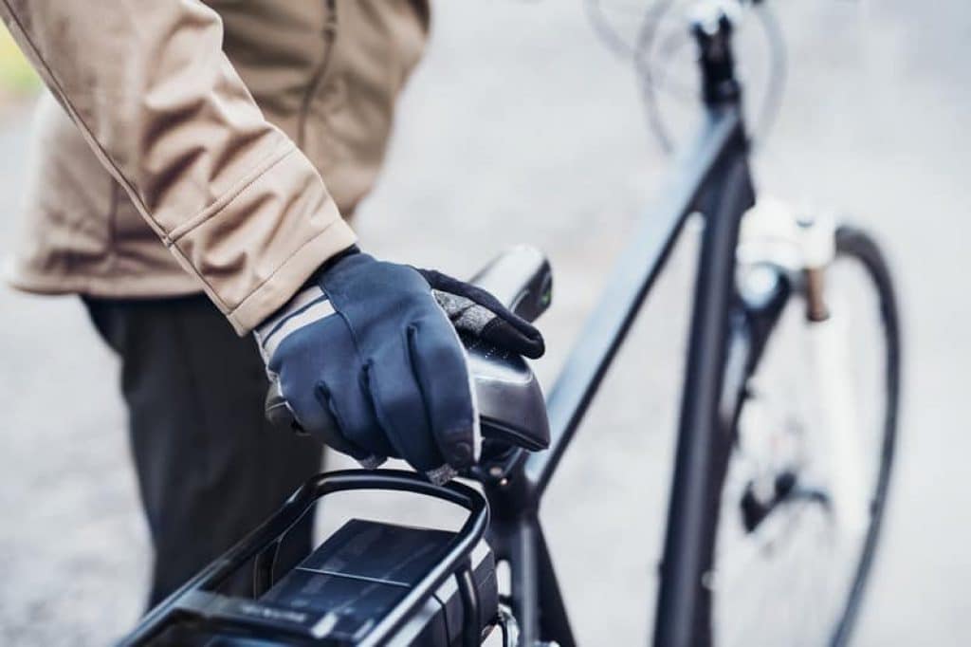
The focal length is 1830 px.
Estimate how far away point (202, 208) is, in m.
1.225
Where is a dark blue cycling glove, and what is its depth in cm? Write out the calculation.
Pixel: (387, 362)
Opposite edges: (260, 342), (538, 355)
Apparent span = sqrt((538 - 260)^2 + (355 - 342)^2) = 278 px
Actual span ≈ 17.8 cm
Depth = focal length * actual span / apparent span = 1830 * 17.8 / 278 = 117.2 cm
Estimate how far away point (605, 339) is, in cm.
153.1
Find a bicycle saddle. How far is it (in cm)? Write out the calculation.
Pixel: (497, 365)
Opposite edges: (482, 432), (548, 262)
Apparent span = sqrt((548 - 482)^2 + (432 - 262)^2) = 182 px
Actual span ≈ 12.1 cm
Depth = focal length * actual span / apparent span = 1830 * 12.1 / 182 = 121.7 cm
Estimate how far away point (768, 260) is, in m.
1.797
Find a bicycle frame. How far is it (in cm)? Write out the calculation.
Pixel: (704, 378)
Opposite edges: (568, 646), (728, 25)
Apparent span = sqrt((728 - 568)^2 + (646 - 25)^2) = 641 px
Actual span ≈ 57.2 cm
Depth = focal length * actual span / apparent span = 1830 * 57.2 / 641 = 163.3 cm
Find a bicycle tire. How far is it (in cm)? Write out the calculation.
Pixel: (888, 434)
Opposite edges: (793, 643), (880, 249)
Apparent span = sqrt((880 - 793)^2 + (643 - 249)^2) = 403 px
Actual span ≈ 46.3 cm
Depth = focal length * actual span / apparent span = 1830 * 46.3 / 403 = 210.2 cm
